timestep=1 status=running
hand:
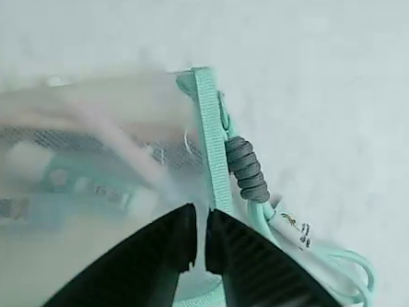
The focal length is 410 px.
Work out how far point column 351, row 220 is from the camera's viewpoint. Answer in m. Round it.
The depth of point column 351, row 220 is 0.26 m.
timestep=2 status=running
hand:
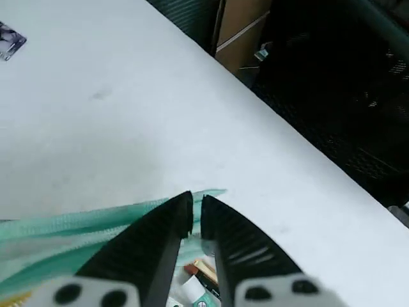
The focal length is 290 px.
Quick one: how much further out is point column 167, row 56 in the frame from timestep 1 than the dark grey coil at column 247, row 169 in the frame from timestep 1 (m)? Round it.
Compared with the dark grey coil at column 247, row 169 in the frame from timestep 1, point column 167, row 56 in the frame from timestep 1 is farther from the lens by 0.04 m.
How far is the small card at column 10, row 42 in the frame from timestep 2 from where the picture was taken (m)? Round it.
The estimated depth of the small card at column 10, row 42 in the frame from timestep 2 from the camera is 0.40 m.
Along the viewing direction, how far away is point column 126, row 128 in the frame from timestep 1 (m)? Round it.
From where the picture was taken, point column 126, row 128 in the frame from timestep 1 is about 0.25 m away.
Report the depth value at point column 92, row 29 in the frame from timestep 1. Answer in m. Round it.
Measured from the camera, point column 92, row 29 in the frame from timestep 1 is 0.27 m away.
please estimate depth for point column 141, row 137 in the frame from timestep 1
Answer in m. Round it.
Looking through the camera, point column 141, row 137 in the frame from timestep 1 is about 0.25 m away.
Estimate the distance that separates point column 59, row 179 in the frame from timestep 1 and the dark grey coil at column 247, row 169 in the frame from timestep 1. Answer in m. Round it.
Point column 59, row 179 in the frame from timestep 1 and the dark grey coil at column 247, row 169 in the frame from timestep 1 are 0.11 m apart.
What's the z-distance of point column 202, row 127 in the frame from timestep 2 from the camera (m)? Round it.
Point column 202, row 127 in the frame from timestep 2 appears at a camera distance of 0.42 m.
